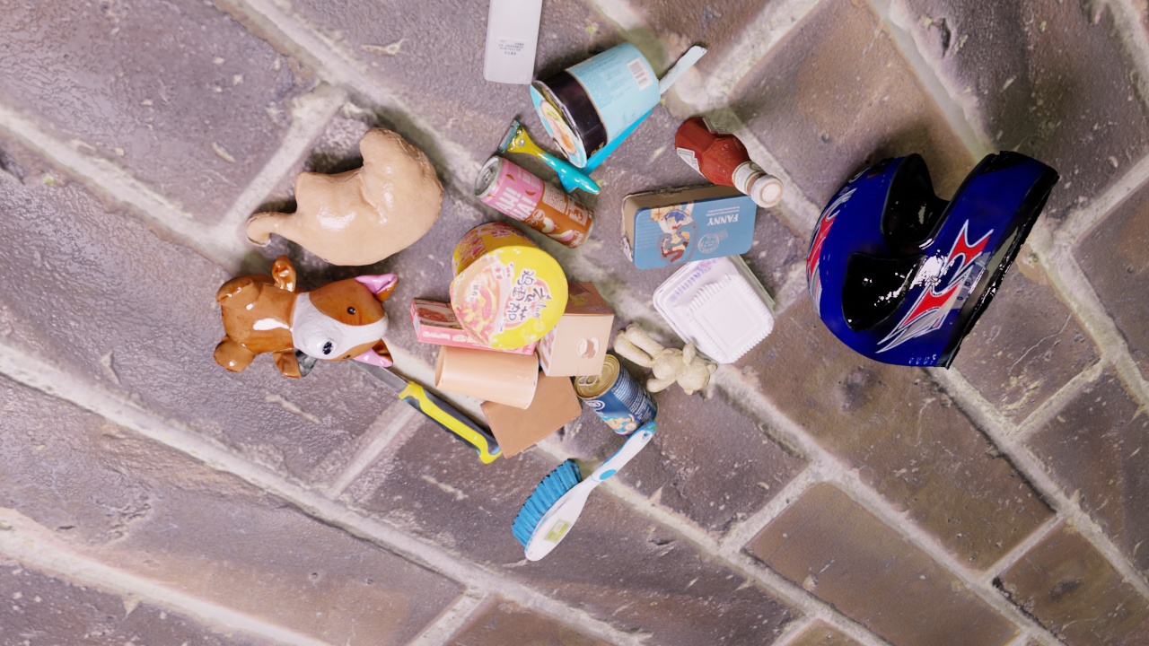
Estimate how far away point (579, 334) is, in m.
1.05
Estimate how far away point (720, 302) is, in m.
1.14
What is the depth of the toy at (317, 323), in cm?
94.7
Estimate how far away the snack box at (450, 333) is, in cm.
105.1
